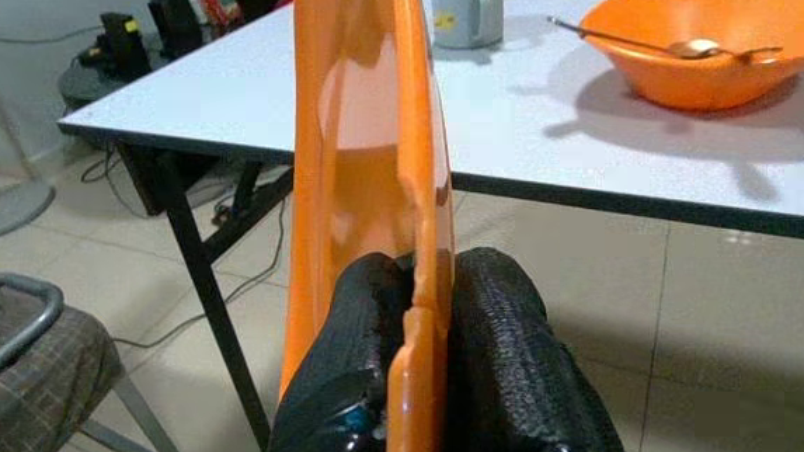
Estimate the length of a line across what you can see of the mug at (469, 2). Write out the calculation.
Real size ≈ 7.2 cm
Opposite edges: (432, 2), (503, 2)
Size in pixels = 503 - 432 = 71 px
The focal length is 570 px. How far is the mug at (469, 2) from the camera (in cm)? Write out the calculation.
Depth = focal length * real size / size in pixels = 570 * 7.2 / 71 = 57.8 cm
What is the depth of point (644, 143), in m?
0.393
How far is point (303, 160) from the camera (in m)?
0.204
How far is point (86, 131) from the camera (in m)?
0.605
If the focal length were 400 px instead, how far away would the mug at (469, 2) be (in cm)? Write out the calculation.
Depth = focal length * real size / size in pixels = 400 * 7.2 / 71 = 40.6 cm
